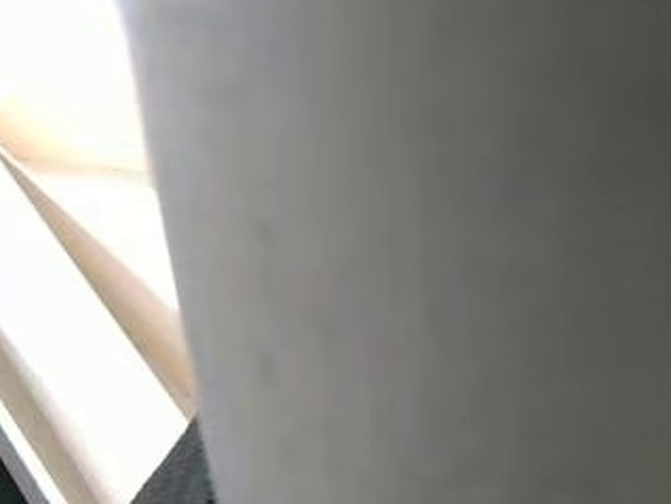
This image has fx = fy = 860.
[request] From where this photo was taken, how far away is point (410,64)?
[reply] 5.1 cm
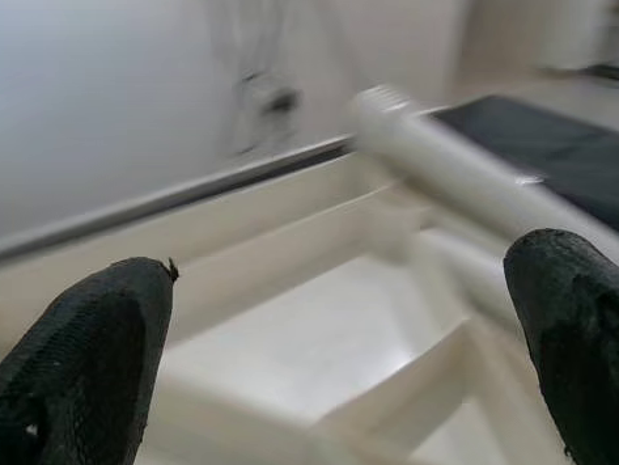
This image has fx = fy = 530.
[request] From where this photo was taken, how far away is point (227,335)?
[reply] 29.5 cm
